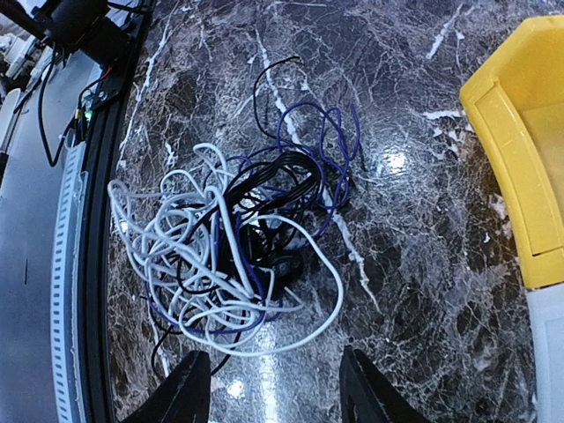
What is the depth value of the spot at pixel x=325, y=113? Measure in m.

0.213 m

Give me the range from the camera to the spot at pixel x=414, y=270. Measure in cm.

16.1 cm

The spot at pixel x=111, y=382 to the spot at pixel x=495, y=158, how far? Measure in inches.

13.7 in

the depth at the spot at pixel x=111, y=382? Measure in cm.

22.9 cm

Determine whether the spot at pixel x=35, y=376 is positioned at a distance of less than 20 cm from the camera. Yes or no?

no

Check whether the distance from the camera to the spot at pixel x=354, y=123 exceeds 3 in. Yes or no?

yes

